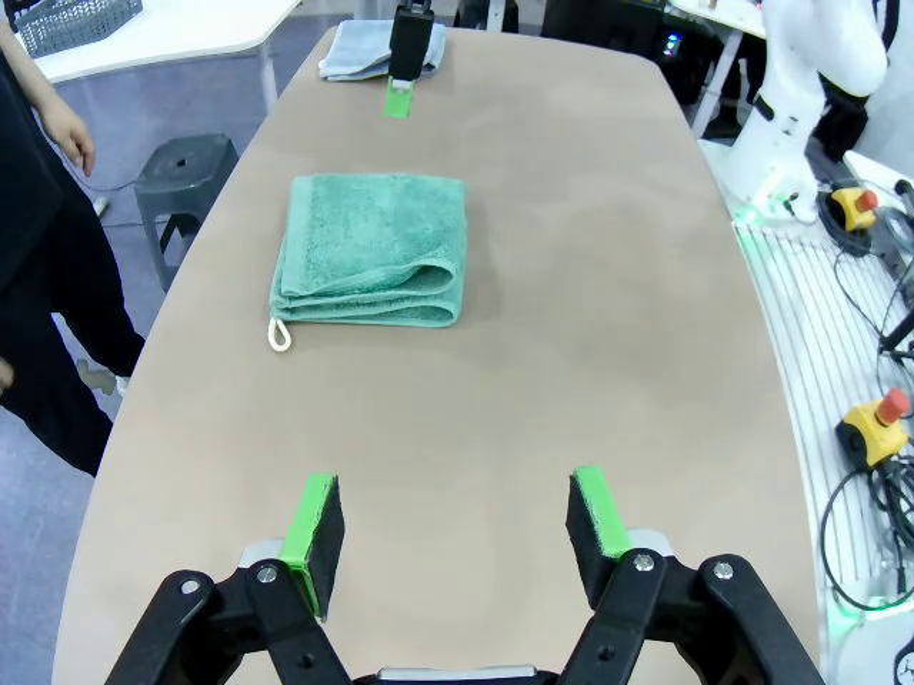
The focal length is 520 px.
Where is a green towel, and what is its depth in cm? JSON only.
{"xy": [373, 251], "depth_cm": 45.9}
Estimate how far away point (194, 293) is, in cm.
44.9
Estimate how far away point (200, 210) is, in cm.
127.5
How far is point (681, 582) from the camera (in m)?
0.095
